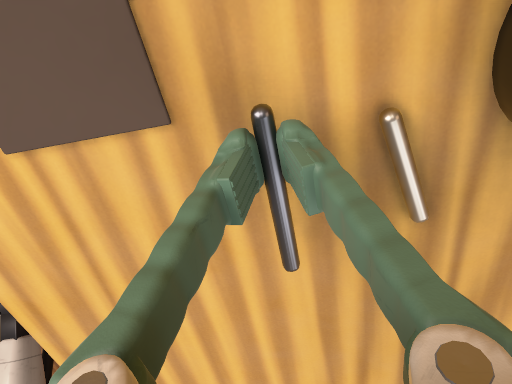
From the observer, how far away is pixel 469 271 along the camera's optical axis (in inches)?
10.35

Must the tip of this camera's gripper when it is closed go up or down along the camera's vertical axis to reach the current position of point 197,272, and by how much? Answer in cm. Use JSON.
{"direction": "down", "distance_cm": 4.8}

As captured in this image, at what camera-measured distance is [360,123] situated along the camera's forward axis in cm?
19.9

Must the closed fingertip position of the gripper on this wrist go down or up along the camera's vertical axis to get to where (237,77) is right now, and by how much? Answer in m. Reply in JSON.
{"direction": "up", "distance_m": 0.042}

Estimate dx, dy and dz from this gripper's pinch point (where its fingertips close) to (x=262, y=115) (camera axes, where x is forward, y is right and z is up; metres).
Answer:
(-0.019, -0.004, 0.015)

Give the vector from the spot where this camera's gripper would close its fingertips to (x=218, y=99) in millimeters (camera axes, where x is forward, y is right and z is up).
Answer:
(18, -28, 32)

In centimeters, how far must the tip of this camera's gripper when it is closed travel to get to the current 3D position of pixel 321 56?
5.7

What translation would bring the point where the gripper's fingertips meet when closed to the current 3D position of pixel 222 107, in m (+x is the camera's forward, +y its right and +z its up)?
(0.020, -0.026, 0.028)

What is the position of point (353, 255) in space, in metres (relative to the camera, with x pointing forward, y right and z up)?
(0.112, 0.032, -0.021)

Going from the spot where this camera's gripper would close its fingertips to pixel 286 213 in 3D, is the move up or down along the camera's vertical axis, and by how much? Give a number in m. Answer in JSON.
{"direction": "down", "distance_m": 0.032}

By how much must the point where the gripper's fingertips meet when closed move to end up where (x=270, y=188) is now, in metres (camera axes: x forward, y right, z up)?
(0.004, 0.000, -0.018)

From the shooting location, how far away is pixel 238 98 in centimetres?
19.3

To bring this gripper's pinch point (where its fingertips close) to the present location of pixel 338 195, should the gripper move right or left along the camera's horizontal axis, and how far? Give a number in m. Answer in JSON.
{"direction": "right", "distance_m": 0.021}

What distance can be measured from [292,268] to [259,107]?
0.10 metres

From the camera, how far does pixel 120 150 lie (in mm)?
213

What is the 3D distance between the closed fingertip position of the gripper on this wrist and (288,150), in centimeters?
2.6

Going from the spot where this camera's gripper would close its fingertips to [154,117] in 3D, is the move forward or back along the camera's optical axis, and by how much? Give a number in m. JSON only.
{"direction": "forward", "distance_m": 0.021}

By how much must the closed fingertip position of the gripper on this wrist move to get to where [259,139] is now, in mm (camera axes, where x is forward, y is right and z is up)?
(-12, -5, 5)
